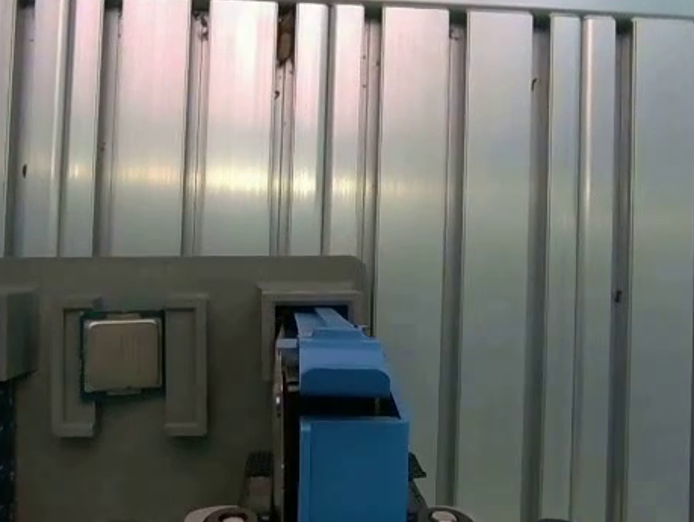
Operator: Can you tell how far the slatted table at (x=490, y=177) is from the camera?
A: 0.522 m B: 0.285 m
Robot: B
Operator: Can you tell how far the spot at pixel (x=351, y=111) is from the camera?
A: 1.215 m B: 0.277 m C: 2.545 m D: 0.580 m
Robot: B
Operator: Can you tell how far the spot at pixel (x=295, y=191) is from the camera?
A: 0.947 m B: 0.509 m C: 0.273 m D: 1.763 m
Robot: C
